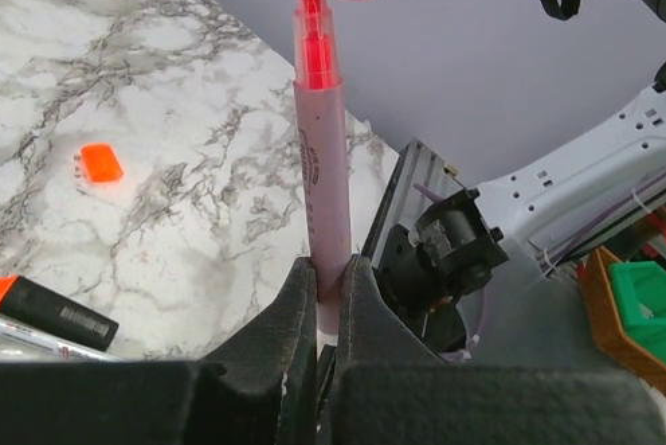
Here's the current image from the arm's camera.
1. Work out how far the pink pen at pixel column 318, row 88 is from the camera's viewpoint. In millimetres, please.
115
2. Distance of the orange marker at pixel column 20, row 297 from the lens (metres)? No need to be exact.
0.34
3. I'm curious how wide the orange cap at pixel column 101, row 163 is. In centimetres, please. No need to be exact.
3
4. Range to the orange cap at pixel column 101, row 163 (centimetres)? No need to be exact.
45
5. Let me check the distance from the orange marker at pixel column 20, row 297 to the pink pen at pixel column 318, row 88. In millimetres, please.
323
